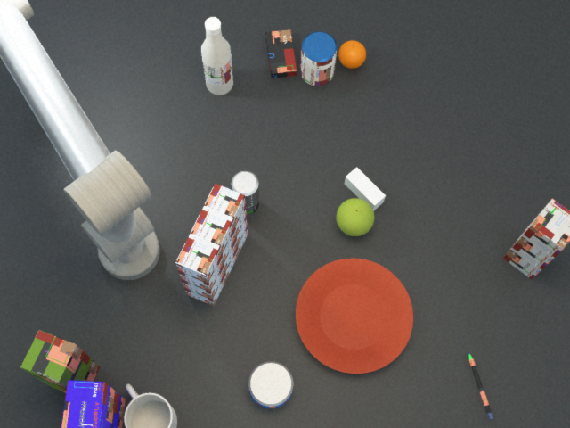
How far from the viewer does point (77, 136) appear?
132.2cm

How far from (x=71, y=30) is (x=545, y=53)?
1069mm

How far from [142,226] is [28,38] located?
383mm

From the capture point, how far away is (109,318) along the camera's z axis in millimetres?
1658

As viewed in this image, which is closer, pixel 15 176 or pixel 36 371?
pixel 36 371

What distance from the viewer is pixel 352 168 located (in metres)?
1.780

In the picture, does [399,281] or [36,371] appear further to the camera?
[399,281]

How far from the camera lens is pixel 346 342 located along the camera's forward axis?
1.644 meters

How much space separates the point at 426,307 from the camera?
167.6 centimetres

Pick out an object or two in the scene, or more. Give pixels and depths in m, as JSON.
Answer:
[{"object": "can", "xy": [271, 384], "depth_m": 1.582}, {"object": "box", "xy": [280, 53], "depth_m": 1.850}]

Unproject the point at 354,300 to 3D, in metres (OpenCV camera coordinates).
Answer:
(0.140, 0.172, 1.674)

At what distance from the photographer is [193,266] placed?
1.473 metres

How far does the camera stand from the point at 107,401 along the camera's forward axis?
4.709 ft

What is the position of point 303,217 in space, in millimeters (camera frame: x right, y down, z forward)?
(38, 6, 1739)

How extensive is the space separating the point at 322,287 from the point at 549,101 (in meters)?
0.664

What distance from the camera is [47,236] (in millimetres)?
1716

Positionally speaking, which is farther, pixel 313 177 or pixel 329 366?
pixel 313 177

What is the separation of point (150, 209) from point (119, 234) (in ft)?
0.918
